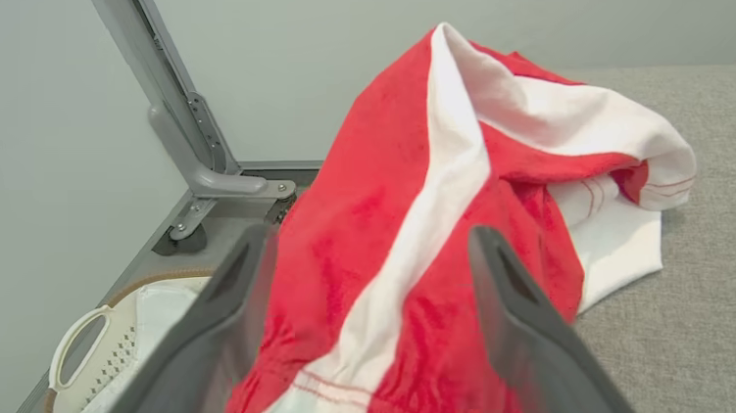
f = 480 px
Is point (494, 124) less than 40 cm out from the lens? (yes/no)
yes
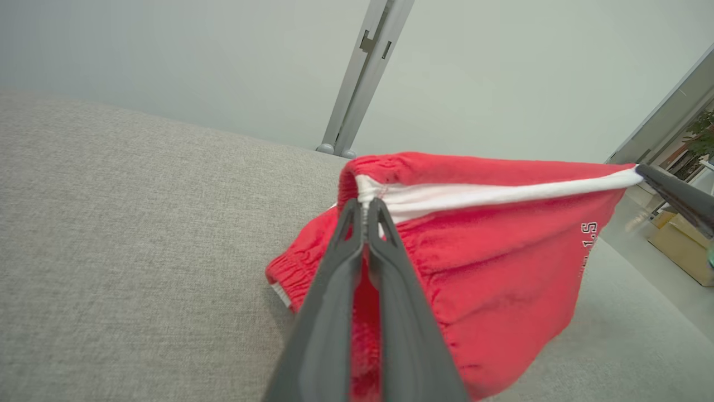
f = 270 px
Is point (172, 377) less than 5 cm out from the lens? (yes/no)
no
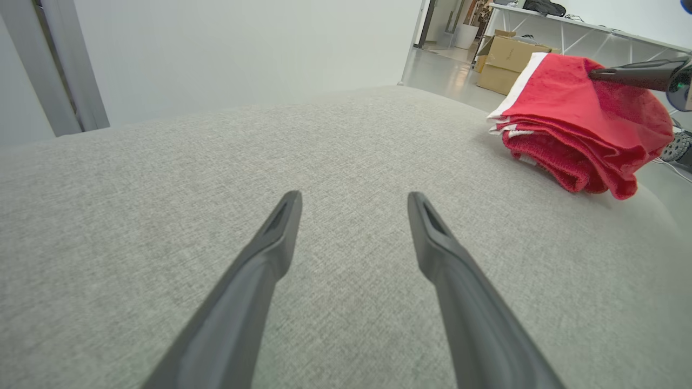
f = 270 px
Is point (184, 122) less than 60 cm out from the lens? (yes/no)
yes
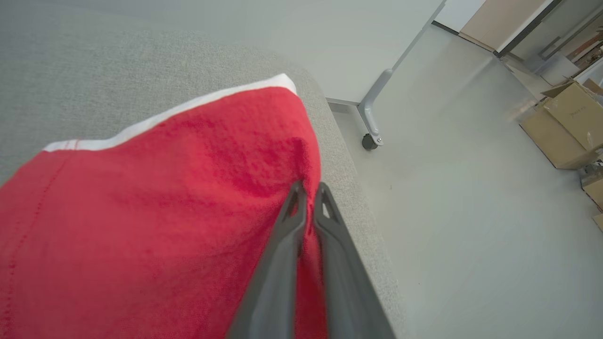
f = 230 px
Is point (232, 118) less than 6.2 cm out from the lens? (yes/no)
no
